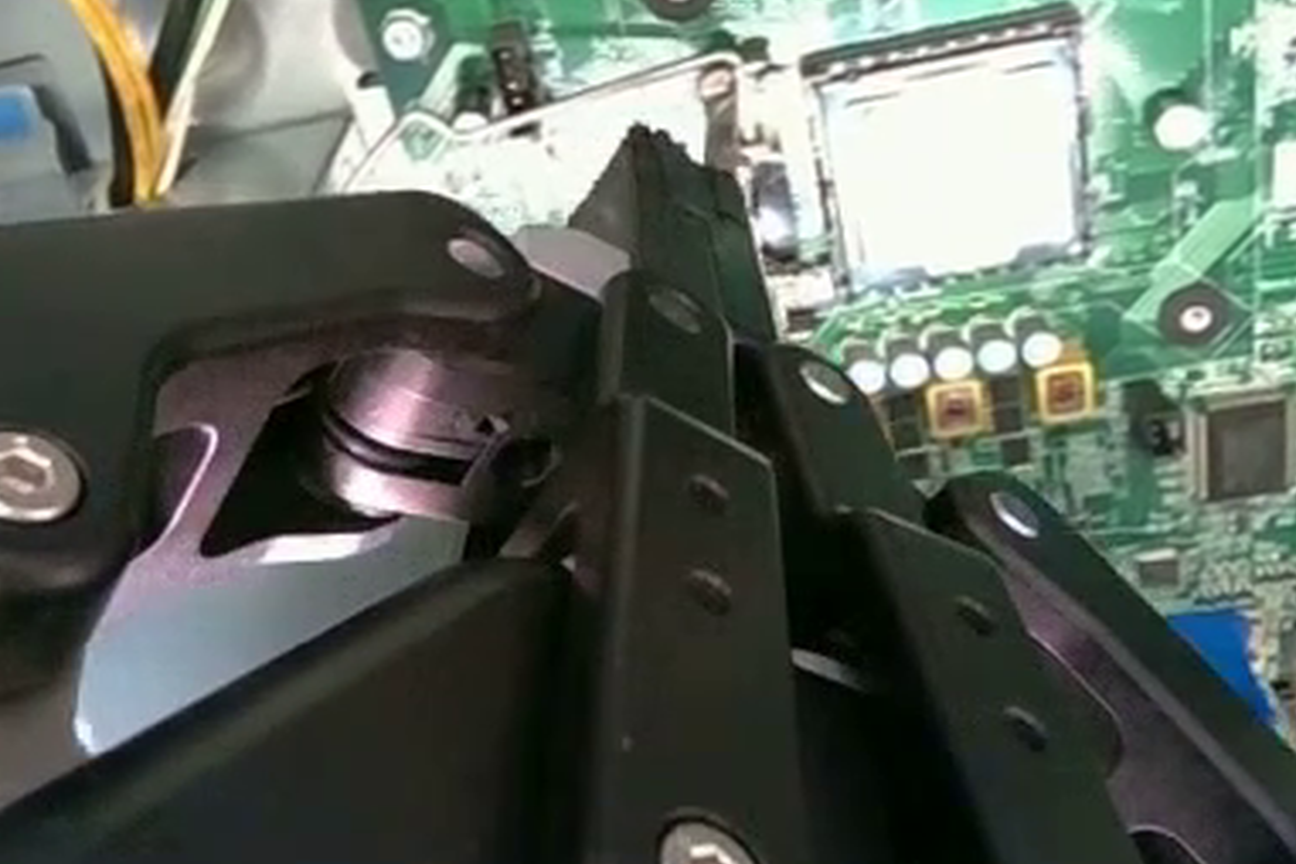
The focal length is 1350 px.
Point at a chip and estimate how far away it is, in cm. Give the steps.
Position in the image: (1243, 437)
Edges: (1199, 452), (1291, 445)
Span in the image = √((1291 − 1199)² + (452 − 445)²) = 92 px
Actual span ≈ 1.6 cm
Distance = focal length × actual span ÷ span in the image = 1350 × 1.6 ÷ 92 = 23.5 cm
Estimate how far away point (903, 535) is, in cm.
10.1
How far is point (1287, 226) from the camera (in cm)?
22.1
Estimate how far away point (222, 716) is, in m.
0.068
